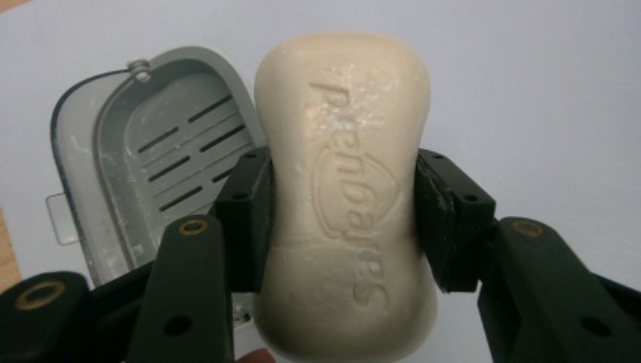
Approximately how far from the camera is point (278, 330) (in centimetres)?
8.4

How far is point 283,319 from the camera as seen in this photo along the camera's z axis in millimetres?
83

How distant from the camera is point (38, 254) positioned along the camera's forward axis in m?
0.178

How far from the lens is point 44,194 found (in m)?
0.185

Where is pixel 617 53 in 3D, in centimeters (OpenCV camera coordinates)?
(18.4, -7.9, 20.2)

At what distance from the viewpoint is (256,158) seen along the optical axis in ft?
0.315

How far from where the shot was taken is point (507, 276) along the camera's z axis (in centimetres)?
6.4

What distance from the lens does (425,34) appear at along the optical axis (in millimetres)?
206

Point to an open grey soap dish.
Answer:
(151,152)

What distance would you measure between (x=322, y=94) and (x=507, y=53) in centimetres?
17.8

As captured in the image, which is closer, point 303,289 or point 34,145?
point 303,289

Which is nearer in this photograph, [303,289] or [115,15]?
[303,289]

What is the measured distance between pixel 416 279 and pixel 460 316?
11.6cm

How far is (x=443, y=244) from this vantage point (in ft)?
0.257

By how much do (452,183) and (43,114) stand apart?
23.0 centimetres

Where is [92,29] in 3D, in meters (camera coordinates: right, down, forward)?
(-0.143, -0.096, 0.205)

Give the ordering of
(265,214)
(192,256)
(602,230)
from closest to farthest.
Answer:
(192,256) → (265,214) → (602,230)

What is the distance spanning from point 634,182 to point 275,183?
22.1 cm
